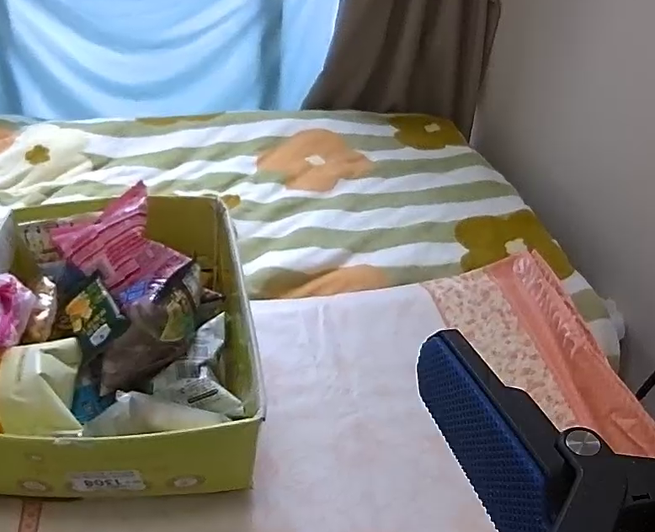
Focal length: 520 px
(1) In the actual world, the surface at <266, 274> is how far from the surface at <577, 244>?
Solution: Close to 82.1 cm.
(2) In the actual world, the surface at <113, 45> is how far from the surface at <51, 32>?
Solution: Close to 20.4 cm.
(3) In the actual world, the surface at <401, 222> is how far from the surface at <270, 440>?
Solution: Close to 76.6 cm.
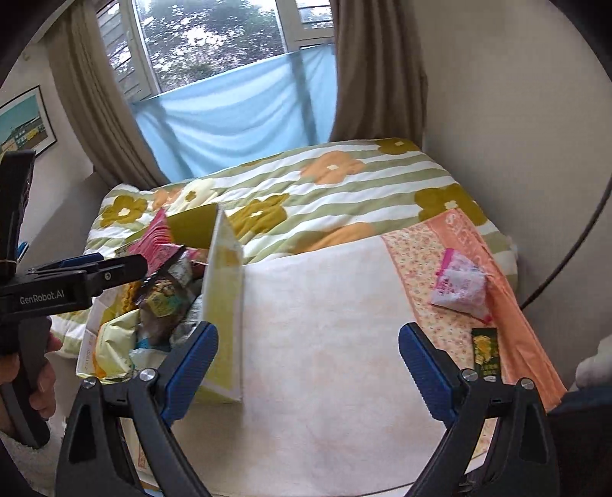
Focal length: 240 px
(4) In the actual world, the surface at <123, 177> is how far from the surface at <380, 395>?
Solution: Close to 170.2 cm.
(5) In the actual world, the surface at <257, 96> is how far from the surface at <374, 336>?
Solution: Close to 141.3 cm.
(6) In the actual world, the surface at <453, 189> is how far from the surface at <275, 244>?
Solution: Close to 68.0 cm.
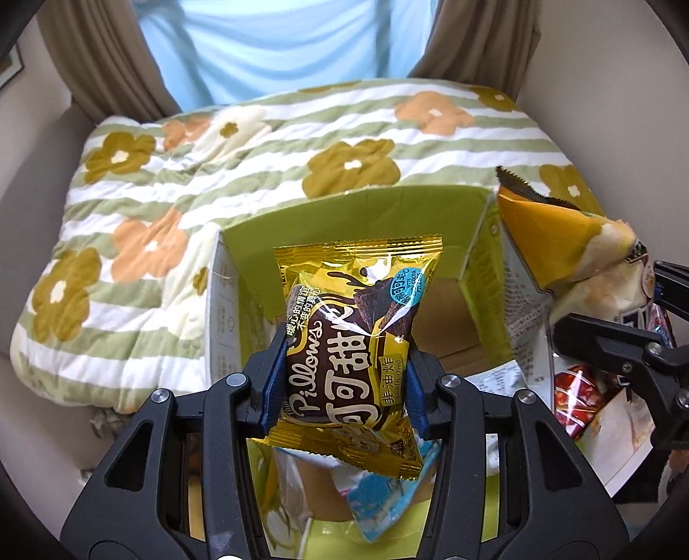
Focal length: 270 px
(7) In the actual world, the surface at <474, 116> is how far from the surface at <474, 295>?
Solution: Close to 87.2 cm.
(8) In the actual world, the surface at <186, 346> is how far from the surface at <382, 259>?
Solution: Close to 53.2 cm.
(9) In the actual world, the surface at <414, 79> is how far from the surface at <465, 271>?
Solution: Close to 104.4 cm.
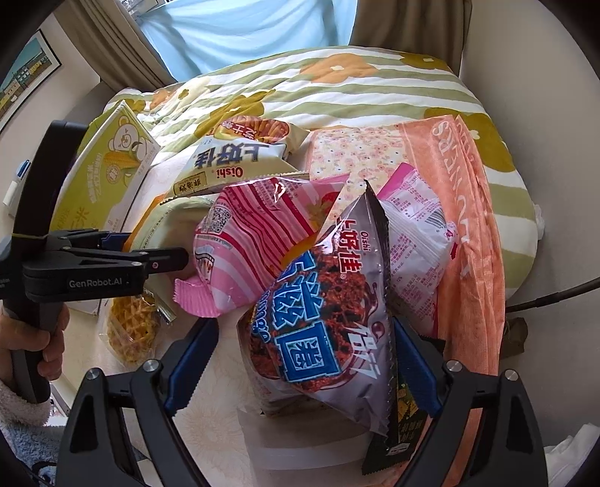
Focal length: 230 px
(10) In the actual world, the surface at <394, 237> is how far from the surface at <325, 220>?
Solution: Close to 4.6 cm.
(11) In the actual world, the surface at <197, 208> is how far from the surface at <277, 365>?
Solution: Close to 13.3 cm.
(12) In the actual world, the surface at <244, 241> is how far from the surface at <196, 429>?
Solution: Close to 17.2 cm.
